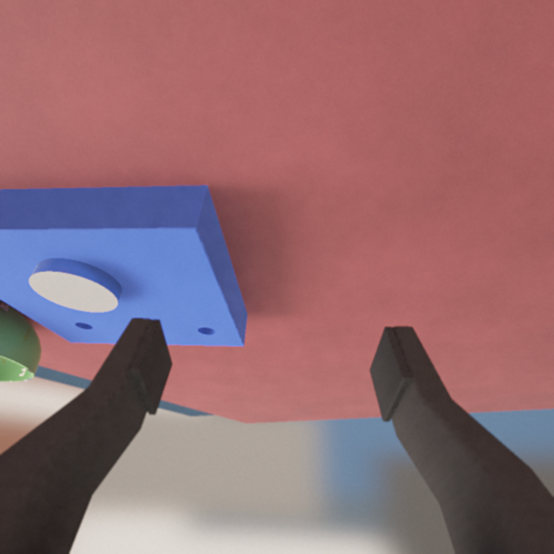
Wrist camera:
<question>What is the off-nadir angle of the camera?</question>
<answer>56 deg</answer>
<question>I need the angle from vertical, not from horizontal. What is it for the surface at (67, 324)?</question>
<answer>90 deg</answer>
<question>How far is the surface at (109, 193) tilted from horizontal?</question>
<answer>90 deg</answer>
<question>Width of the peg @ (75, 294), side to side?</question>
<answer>4 cm</answer>
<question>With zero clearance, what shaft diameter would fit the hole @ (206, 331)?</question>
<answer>1 cm</answer>
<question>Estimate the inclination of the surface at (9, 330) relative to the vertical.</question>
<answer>18 deg</answer>
